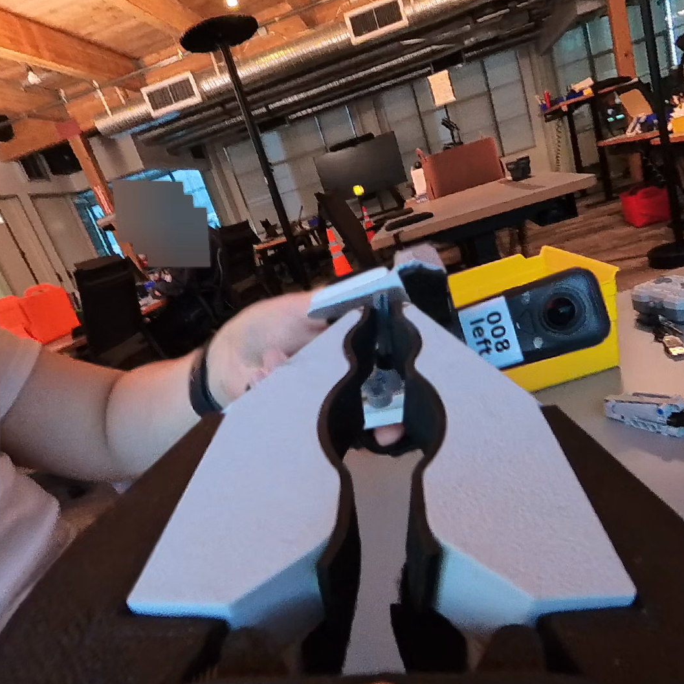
Prompt: What distance is point (592, 378) from the camera at, in cm? Roughly is fine.
Response: 50 centimetres from the camera.

Prompt: Which of point (219, 37) or point (320, 431) is the shorter distance from the camera?
Response: Point (320, 431) is closest.

Prompt: Report the depth value at point (151, 297). Measure in cm. Roughly is fine.
Response: Close to 372 centimetres.

Prompt: the depth at point (132, 385), in cm? Roughly is fine.
Response: That's 45 centimetres.

Prompt: I need to know: is point (554, 268) over 100 centimetres from the camera?
Response: No.

Prompt: Work out how far point (41, 288) is from the camera's viewpoint. Measure in cm. Roughly is fine.
Response: 313 centimetres or so.

Prompt: Estimate how far point (554, 268) lies from point (41, 288) in the physical scene. Measure in cm. Roughly is fine.
Response: approx 316 centimetres

